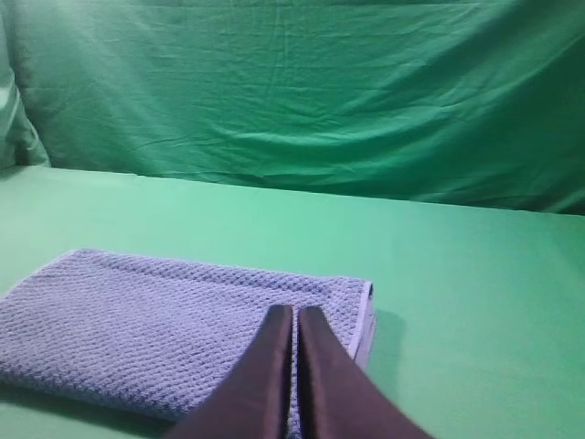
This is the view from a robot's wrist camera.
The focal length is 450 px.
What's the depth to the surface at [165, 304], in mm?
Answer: 500 mm
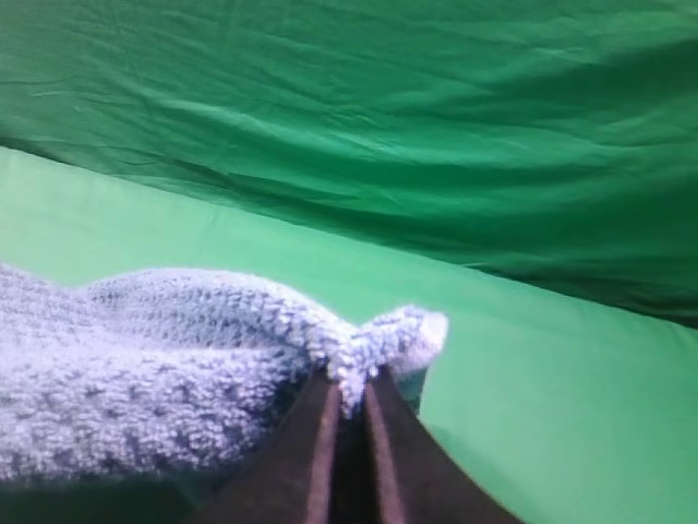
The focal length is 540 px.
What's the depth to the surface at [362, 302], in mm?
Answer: 475 mm
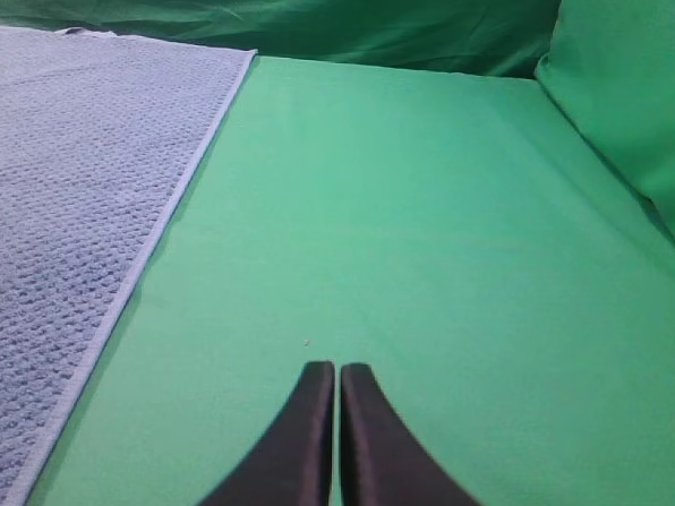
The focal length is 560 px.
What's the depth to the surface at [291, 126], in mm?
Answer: 519 mm
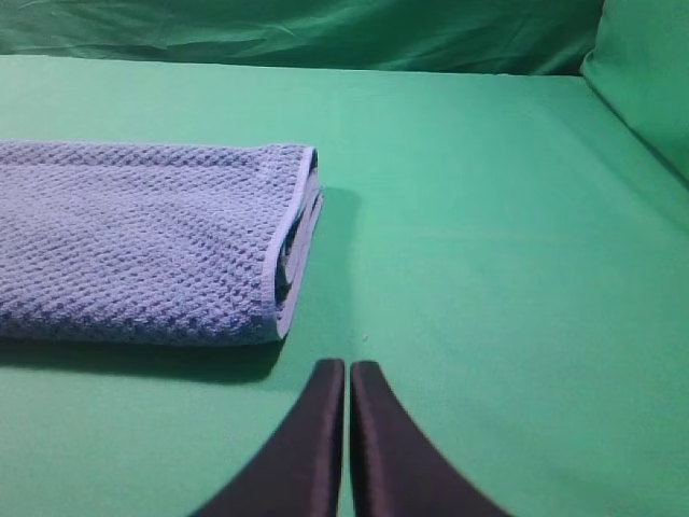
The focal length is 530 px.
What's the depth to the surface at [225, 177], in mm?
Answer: 403 mm
